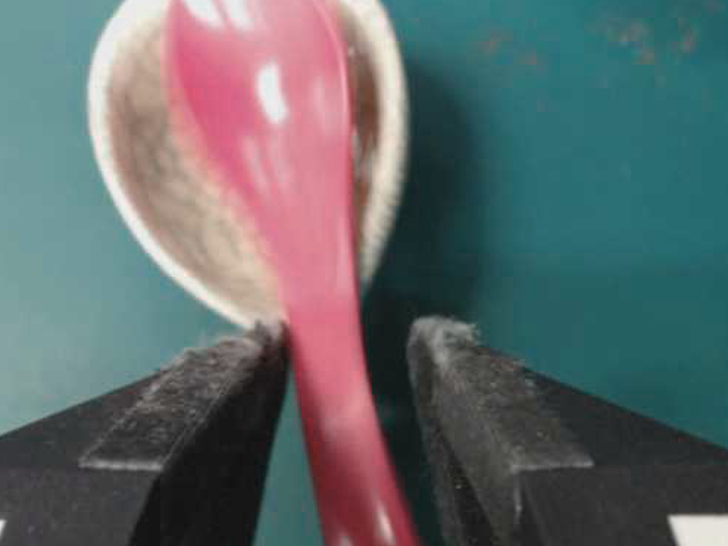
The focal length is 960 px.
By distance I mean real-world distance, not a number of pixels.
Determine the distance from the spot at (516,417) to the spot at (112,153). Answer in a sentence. The distance of the spot at (516,417) from the spot at (112,153) is about 101 mm.
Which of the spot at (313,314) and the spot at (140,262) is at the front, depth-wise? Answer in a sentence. The spot at (313,314) and the spot at (140,262) differ in depth, and the closer of them is the spot at (313,314).
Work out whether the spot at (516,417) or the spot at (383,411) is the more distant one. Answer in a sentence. Between the spot at (516,417) and the spot at (383,411), the object deeper in the scene is the spot at (383,411).
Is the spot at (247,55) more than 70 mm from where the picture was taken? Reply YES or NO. YES
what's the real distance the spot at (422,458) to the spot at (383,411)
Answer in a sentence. The vector from the spot at (422,458) to the spot at (383,411) has a length of 12 mm.
